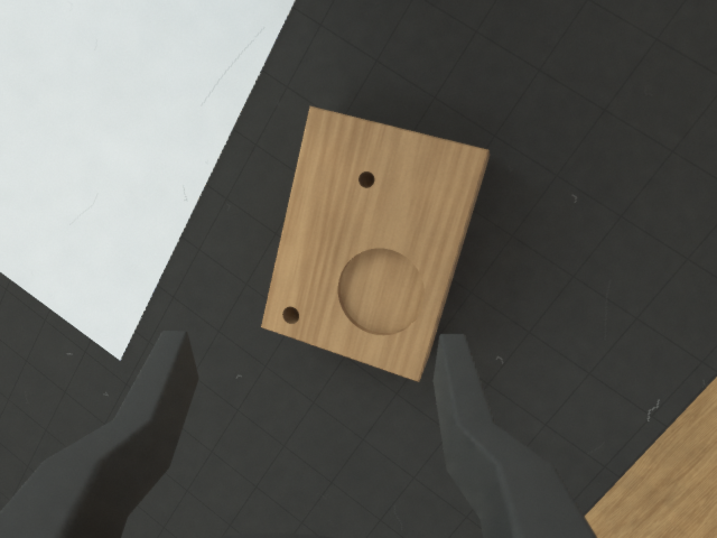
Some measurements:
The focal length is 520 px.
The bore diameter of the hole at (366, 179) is 0.6 cm.
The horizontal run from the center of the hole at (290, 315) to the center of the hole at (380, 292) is 3.4 cm.
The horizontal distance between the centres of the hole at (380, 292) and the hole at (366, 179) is 3.8 cm.
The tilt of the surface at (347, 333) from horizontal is 0 deg.
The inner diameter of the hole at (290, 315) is 0.6 cm.
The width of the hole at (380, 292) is 3.0 cm.
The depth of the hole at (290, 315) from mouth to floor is 1.1 cm.
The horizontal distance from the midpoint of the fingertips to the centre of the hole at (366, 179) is 4.5 cm.
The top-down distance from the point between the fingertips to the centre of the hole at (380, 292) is 0.9 cm.
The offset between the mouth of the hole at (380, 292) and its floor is 0.3 cm.
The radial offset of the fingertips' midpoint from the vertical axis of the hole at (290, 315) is 2.7 cm.
